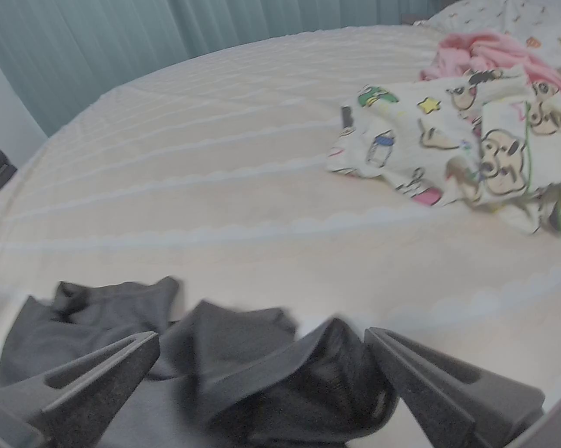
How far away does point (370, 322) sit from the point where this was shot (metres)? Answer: 0.124 metres.
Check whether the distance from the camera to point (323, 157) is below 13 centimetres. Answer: No.
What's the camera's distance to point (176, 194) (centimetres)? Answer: 22.1 centimetres.
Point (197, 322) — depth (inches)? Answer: 4.1 inches.
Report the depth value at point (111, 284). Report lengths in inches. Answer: 6.3 inches.
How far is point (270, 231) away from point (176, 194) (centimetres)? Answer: 11.7 centimetres.
